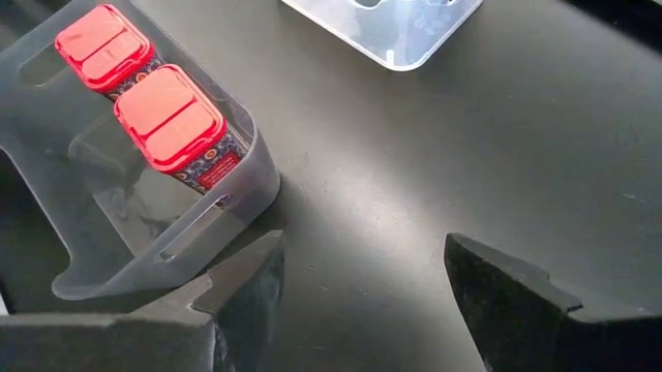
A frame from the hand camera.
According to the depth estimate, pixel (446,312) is 8.9 inches from the camera.
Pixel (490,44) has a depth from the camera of 11.5 inches.
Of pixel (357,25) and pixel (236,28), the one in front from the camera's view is pixel (357,25).
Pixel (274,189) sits 10.2 inches from the camera.
